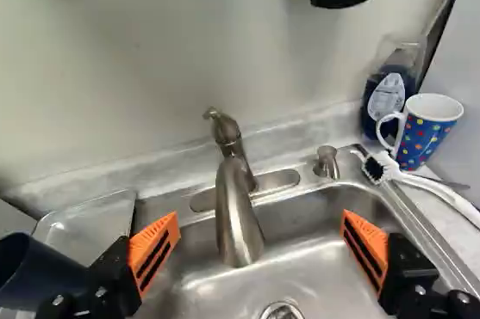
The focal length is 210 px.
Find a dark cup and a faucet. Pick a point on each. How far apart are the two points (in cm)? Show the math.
Dark cup: pixel (47, 272), depth: about 26.6 cm
Faucet: pixel (239, 234), depth: about 20.7 cm
Difference across the image: about 26.9 cm
Depth difference = 26.6 - 20.7 = 5.9 cm
Total distance = sqrt(difference across the image^2 + depth difference^2) = sqrt(26.9^2 + 5.9^2) = 27.5 cm
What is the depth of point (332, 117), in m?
0.494
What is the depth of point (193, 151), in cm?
47.7
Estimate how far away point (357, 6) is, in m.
0.362
